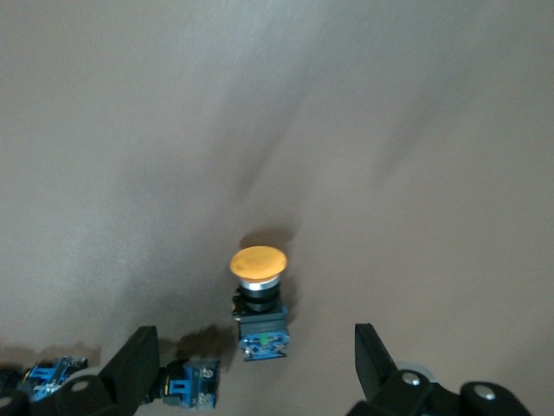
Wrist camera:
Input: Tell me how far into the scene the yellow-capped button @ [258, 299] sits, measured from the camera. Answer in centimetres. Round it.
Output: 23 cm
